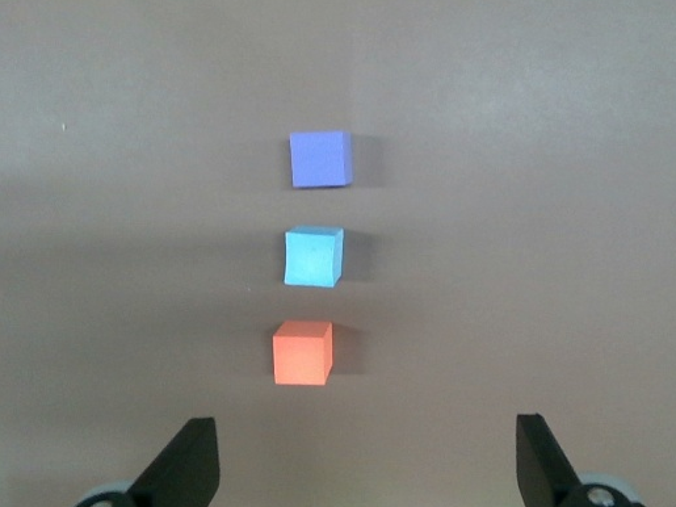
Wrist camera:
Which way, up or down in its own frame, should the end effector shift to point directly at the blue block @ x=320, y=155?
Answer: up
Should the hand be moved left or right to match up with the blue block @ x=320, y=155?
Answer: left
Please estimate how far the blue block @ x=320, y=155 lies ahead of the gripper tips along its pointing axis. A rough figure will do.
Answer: 43 cm
